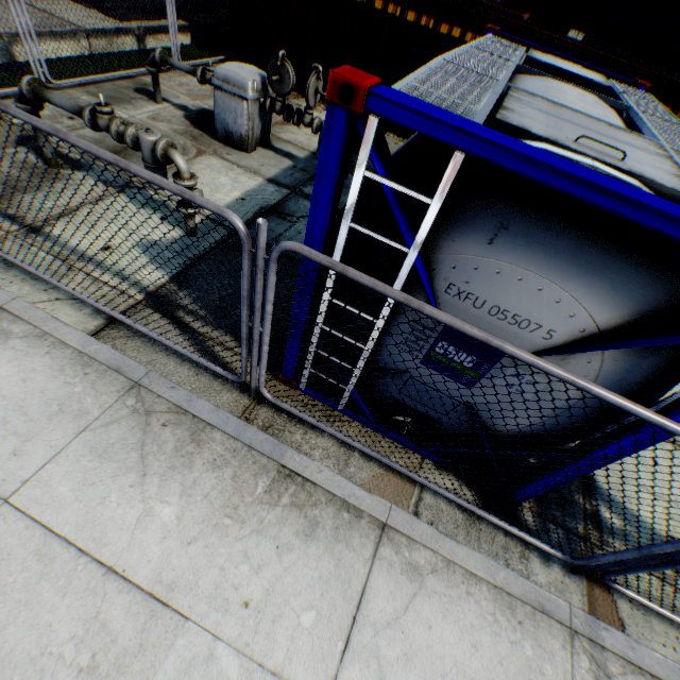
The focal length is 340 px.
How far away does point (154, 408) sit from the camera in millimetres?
3500

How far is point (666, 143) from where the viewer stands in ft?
9.65

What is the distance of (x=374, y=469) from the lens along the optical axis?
3619mm

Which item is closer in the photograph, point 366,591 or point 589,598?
point 366,591

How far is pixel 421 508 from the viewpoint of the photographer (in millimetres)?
3471

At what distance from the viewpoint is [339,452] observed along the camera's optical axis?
3.65 metres

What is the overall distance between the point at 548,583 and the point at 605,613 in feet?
1.84

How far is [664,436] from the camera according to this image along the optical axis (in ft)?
7.79

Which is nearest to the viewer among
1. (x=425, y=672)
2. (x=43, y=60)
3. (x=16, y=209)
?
(x=425, y=672)

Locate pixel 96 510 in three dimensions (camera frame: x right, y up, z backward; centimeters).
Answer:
(-205, -143, -285)

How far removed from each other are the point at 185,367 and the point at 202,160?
197 inches

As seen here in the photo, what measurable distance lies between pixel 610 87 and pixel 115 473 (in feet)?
25.5

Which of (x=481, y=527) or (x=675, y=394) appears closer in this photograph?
(x=675, y=394)

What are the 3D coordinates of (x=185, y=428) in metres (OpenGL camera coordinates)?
(-1.56, -0.90, -3.44)

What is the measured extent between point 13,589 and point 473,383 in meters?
3.76

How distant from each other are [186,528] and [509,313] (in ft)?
10.2

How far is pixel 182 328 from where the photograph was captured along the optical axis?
419 centimetres

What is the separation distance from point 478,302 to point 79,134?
317 inches

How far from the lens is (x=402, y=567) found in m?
3.09

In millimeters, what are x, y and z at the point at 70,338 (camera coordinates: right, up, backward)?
(-2995, 18, -3781)

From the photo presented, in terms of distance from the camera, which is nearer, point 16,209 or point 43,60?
point 16,209

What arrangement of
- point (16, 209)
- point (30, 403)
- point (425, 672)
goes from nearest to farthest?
point (425, 672) < point (30, 403) < point (16, 209)

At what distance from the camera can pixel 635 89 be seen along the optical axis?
534 centimetres
